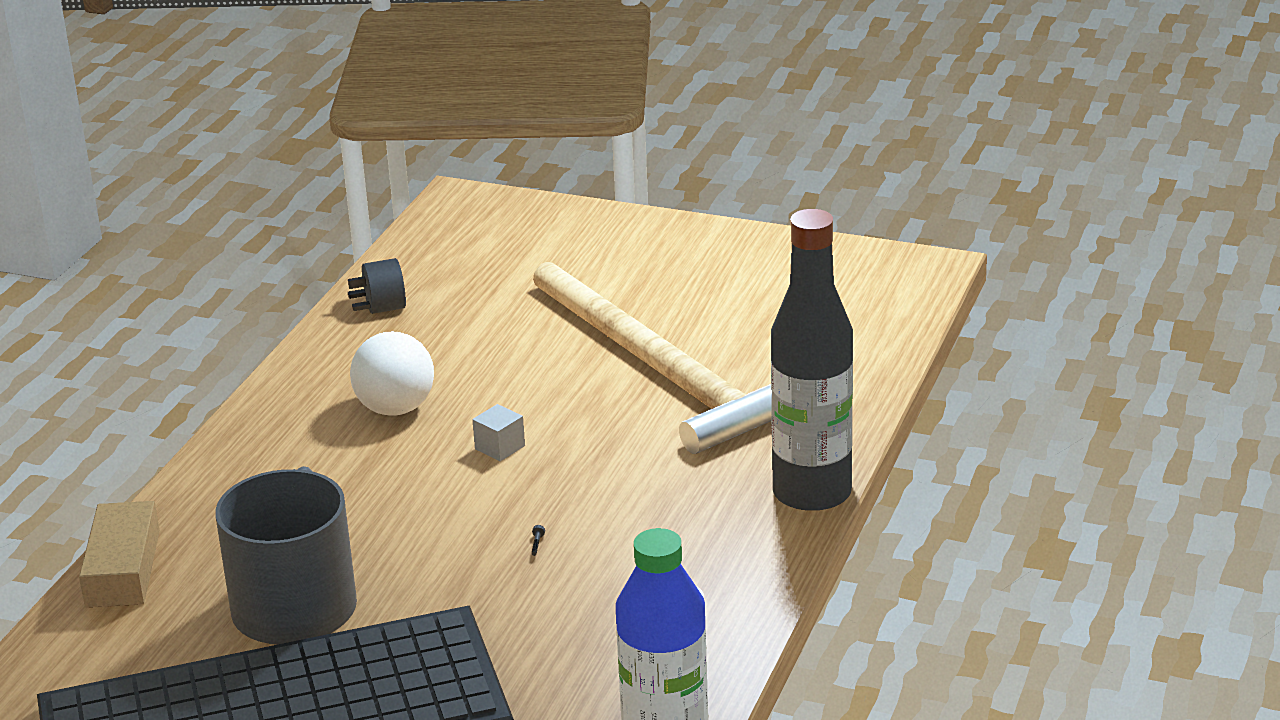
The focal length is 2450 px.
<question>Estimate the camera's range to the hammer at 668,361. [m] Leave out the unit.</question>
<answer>1.97</answer>
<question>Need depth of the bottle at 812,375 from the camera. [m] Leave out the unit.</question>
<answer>1.76</answer>
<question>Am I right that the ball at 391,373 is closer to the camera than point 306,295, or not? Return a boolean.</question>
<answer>true</answer>
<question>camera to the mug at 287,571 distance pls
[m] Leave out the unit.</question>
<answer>1.68</answer>
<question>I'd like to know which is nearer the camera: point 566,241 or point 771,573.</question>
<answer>point 771,573</answer>
